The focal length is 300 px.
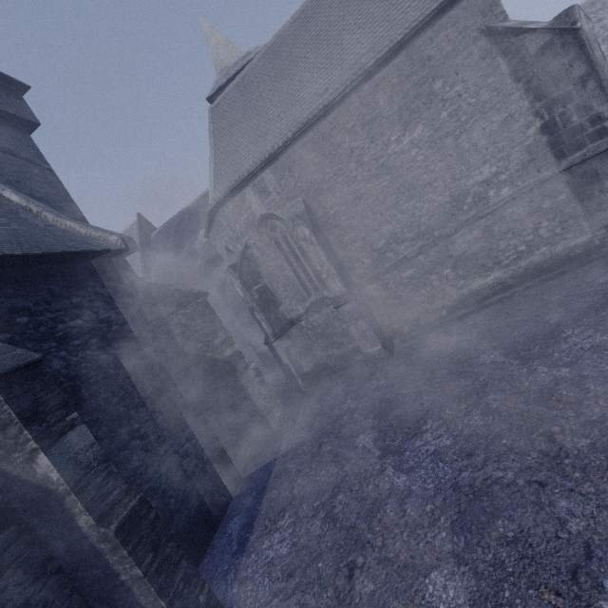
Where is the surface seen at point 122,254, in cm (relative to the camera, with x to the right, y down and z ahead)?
(-493, -135, 823)

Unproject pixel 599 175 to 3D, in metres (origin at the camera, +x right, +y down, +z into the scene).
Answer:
(7.25, -3.15, 7.45)

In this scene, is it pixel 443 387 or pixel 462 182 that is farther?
pixel 462 182

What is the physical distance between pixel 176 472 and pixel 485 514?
5.89 meters

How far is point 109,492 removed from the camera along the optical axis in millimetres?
4355

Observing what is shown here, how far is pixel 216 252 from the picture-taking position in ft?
54.2

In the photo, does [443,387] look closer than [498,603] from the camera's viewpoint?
No

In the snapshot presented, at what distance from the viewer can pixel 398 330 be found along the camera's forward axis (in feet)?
34.4

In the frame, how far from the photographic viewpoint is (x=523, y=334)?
6801mm

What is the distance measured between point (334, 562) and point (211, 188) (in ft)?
42.9

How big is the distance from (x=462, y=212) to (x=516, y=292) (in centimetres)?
280

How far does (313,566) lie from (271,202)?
32.6 ft

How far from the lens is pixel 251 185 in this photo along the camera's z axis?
430 inches

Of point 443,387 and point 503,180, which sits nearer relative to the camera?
point 443,387

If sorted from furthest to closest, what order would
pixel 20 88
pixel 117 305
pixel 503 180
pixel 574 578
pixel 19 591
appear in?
pixel 20 88 > pixel 503 180 > pixel 117 305 > pixel 19 591 > pixel 574 578

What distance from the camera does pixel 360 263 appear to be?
34.4ft

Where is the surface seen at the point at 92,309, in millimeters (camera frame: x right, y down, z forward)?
(-4824, 119, 6938)

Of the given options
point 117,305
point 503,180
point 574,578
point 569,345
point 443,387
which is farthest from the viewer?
point 503,180

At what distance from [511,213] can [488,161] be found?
1.60 m

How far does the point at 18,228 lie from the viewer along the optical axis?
7125mm

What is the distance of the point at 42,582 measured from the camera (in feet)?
13.5

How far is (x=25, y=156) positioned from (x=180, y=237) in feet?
29.9

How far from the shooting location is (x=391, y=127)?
29.6ft
